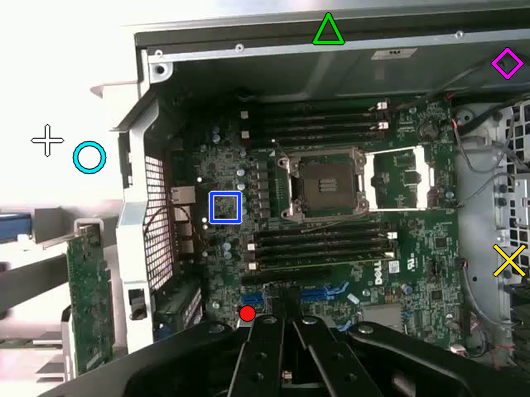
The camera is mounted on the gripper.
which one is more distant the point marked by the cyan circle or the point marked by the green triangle That would be the point marked by the cyan circle.
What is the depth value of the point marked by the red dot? 35.4cm, roughly.
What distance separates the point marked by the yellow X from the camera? Roughly 36.4cm from the viewpoint.
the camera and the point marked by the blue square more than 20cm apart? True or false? True
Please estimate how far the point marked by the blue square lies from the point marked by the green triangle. That's roughly 20.5cm.
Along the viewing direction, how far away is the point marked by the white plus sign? Looks like 36.5cm.
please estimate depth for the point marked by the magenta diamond I'd estimate 26.2cm.
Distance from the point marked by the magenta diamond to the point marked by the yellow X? Somewhere around 22.1cm.
